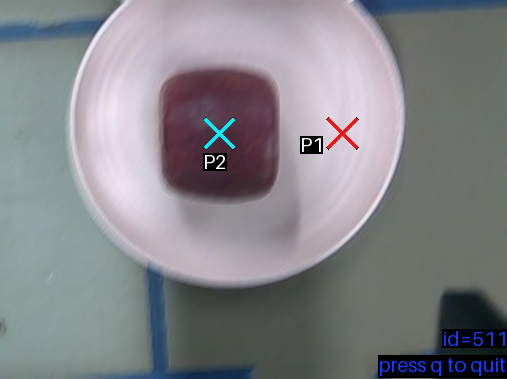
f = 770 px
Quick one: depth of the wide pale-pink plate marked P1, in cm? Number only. 46.9
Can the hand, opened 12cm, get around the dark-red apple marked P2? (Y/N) Y.
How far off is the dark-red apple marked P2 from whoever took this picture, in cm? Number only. 39.5
